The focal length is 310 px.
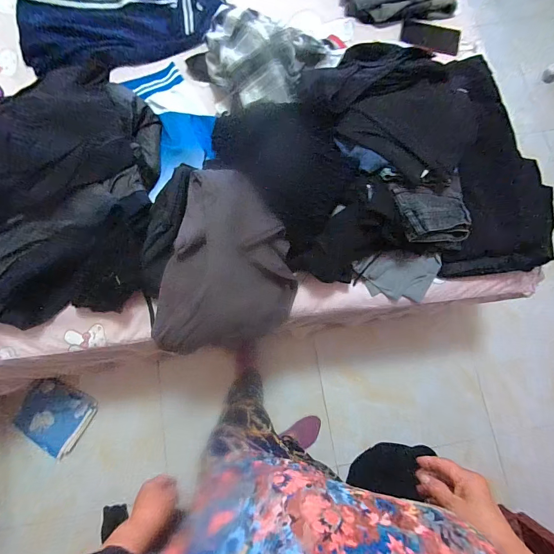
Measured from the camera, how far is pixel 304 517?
214 millimetres

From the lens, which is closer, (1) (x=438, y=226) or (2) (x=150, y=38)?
(1) (x=438, y=226)

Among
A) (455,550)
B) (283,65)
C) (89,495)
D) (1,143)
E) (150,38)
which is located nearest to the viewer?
(455,550)

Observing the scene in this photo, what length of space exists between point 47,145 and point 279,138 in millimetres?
490

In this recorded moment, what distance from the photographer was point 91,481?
43.17 inches

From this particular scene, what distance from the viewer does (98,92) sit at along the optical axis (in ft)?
2.37

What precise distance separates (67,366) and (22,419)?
0.770 ft

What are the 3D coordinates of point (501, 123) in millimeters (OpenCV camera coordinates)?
(532, -364, 719)

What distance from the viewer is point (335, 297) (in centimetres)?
74.9

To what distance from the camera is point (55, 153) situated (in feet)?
2.15

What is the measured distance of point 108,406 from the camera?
113.9 centimetres

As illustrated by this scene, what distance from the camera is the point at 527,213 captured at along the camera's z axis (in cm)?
71.9

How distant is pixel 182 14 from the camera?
82.4 centimetres

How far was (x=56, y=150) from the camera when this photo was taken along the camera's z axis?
2.156 ft

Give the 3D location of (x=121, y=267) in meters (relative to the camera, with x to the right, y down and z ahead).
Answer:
(-0.353, -0.022, 0.699)

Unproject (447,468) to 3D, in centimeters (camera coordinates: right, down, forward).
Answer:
(23.2, 26.0, 41.3)

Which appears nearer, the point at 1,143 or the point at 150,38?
the point at 1,143

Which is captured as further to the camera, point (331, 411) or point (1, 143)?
point (331, 411)

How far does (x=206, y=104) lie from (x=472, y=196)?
2.354ft

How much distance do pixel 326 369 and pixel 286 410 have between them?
21.5 centimetres

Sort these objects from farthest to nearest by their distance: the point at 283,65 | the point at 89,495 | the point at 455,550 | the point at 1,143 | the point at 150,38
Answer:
the point at 89,495 > the point at 150,38 > the point at 283,65 > the point at 1,143 > the point at 455,550

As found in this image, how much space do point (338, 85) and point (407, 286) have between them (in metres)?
0.47

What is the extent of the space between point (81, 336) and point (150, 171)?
42.5 centimetres
